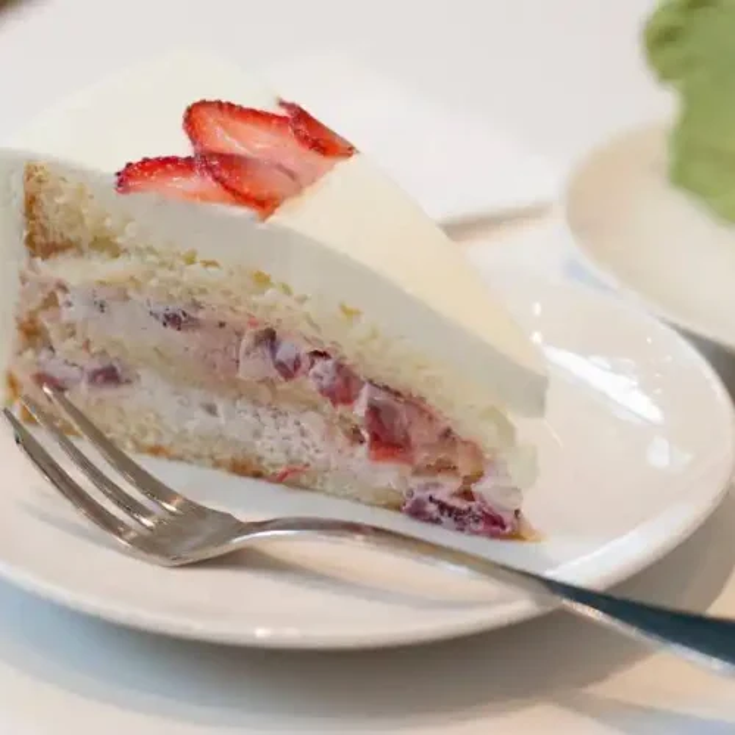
Measured end to end, the red strawberry slice @ (252, 137) is approximately 0.03 m.
The red strawberry slice @ (252, 137) lies at roughly 0.37 m from the camera.
